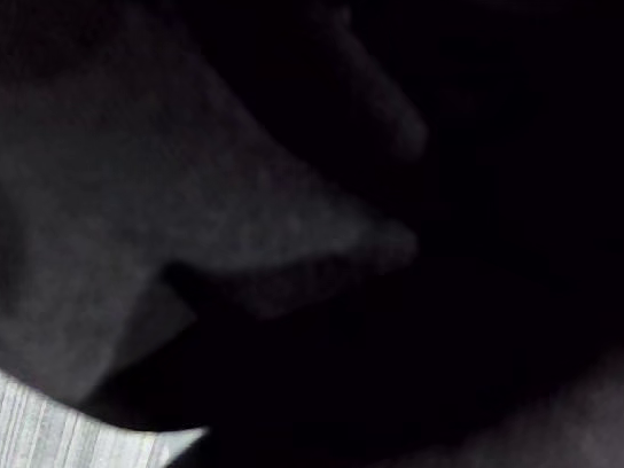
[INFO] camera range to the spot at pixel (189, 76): 62 millimetres
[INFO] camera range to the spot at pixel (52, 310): 70 millimetres
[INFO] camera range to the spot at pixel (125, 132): 77 millimetres
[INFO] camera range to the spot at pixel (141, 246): 74 millimetres
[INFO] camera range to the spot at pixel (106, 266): 75 millimetres
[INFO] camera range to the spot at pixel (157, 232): 72 millimetres
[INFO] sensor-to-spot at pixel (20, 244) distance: 72 millimetres
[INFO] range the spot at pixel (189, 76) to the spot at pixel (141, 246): 35 millimetres
